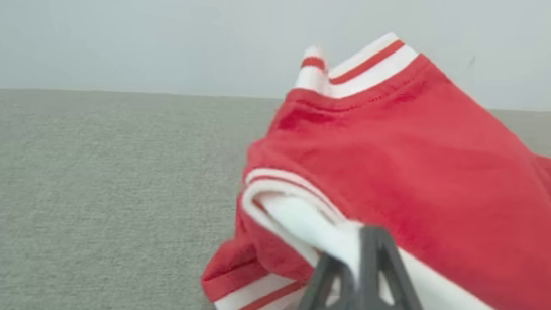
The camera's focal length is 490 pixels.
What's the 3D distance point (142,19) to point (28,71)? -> It's about 14.5 centimeters.
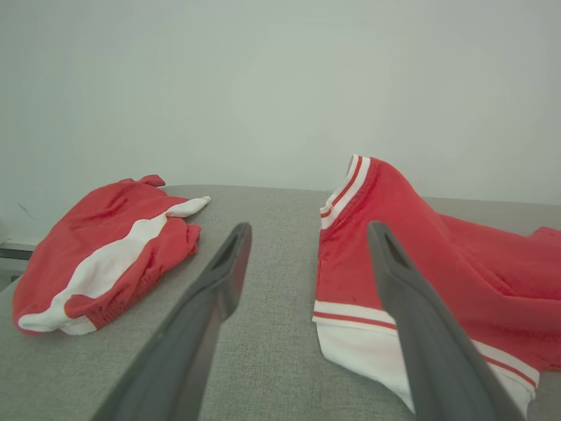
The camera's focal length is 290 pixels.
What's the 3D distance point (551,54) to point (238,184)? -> It's about 69.6 centimeters.
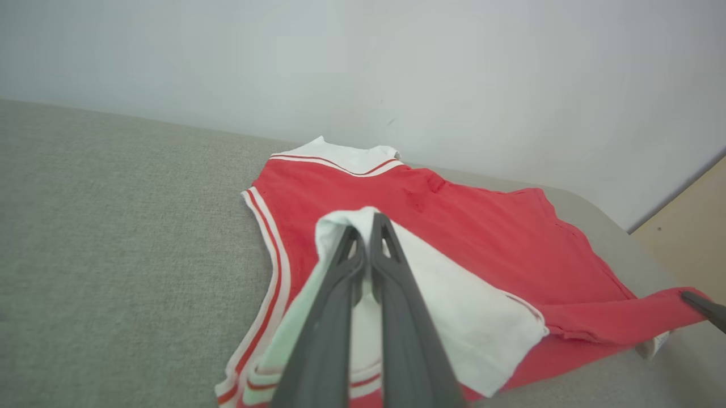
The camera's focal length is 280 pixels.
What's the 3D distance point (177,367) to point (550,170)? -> It's about 89.1 centimeters.
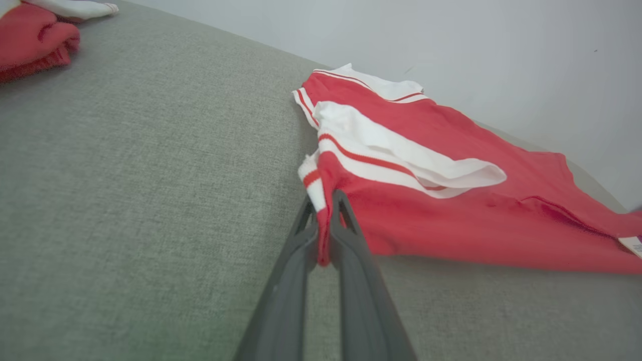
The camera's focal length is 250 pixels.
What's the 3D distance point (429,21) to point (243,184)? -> It's about 53.8 centimeters.
